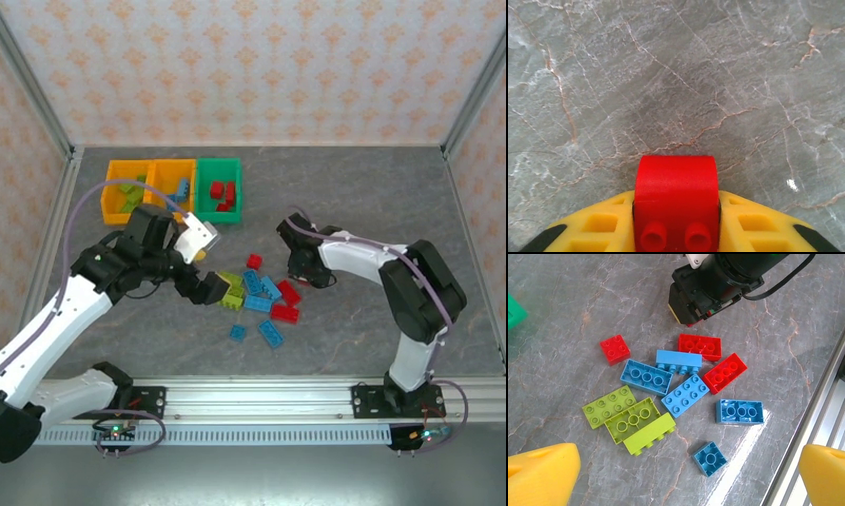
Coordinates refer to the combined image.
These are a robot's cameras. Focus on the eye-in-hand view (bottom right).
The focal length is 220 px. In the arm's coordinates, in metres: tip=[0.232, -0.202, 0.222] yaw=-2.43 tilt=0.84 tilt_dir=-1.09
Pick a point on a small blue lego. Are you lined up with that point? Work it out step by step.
Small blue lego: at (710, 457)
Spot straight below the gripper: (651, 455)
Offset right in the picture ~ 0.073 m
Offset up in the picture ~ -0.004 m
Picture right, in the arm's axes = (cos(yaw), sin(yaw)) = (cos(-2.43), sin(-2.43)) = (-0.757, -0.653)
Picture up, in the arm's axes = (-sin(yaw), cos(yaw)) = (0.653, -0.757)
Move = offset right * picture right + offset up * picture up = 0.073 * (-0.757, -0.653) + (-0.004) * (0.653, -0.757) = (-0.058, -0.045) m
Target = tip + move = (0.232, -0.202) + (-0.058, -0.045) = (0.174, -0.247) m
Length of the move = sqrt((-0.058)**2 + (-0.045)**2) = 0.073 m
Lined up (within 0.02 m)? 0.073 >= 0.02, so no
